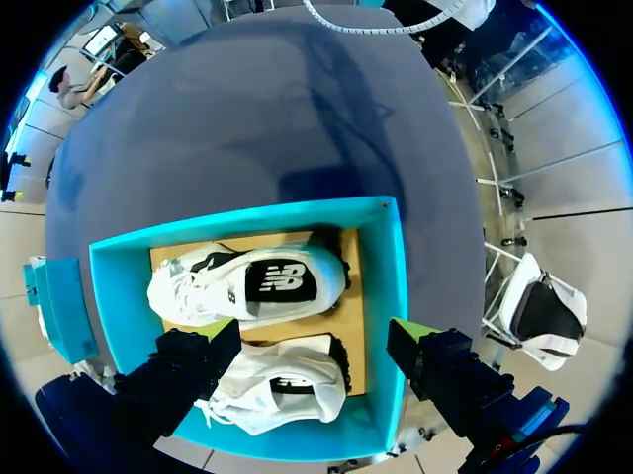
Point (353, 68): more than 20 cm from the lens or not?
Answer: yes
Point (164, 226): more than 8 cm from the lens or not?
Answer: yes
The shoebox near (392, 296): more than 40 cm from the lens or not?
Answer: no
